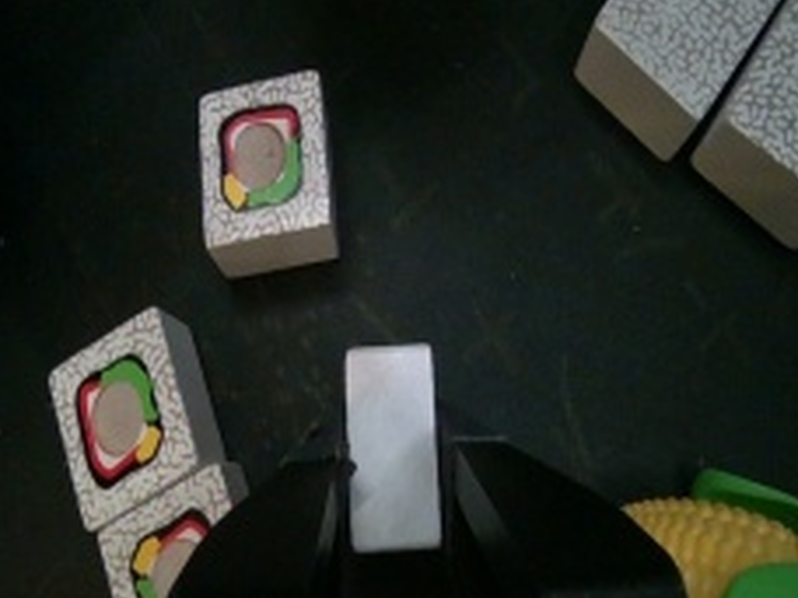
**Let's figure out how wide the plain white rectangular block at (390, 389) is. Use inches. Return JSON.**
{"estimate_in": 0.8}

